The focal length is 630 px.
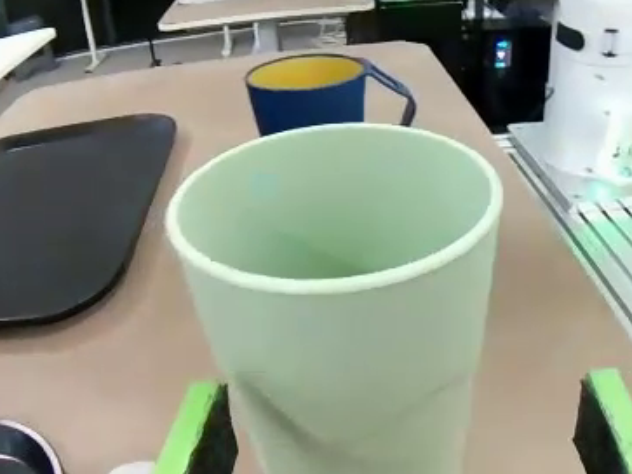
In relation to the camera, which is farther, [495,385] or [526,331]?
[526,331]

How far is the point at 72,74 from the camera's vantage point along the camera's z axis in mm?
4034

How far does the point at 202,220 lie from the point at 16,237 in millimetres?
381

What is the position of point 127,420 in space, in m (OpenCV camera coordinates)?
(-0.100, 0.095, 0.313)

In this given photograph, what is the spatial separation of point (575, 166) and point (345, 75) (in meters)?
0.437

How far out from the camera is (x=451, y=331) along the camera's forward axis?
144 mm

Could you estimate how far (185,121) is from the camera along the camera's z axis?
0.672m

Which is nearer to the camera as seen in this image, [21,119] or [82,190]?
[82,190]

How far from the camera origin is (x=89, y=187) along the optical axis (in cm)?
55.1

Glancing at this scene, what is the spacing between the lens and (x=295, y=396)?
14.8cm

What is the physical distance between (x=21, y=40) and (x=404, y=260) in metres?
1.318

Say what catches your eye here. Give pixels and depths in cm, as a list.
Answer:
- tumbler (336,345): 13.4 cm
- mug (319,94): 36.6 cm

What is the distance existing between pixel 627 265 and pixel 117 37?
4328 millimetres

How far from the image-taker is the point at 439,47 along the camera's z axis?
175.6 centimetres

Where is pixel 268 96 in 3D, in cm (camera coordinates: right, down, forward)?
(-2.9, -8.3, 37.0)

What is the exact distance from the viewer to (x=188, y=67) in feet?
2.811

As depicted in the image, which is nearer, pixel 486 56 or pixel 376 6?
pixel 376 6

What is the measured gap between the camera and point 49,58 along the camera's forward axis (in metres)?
4.409
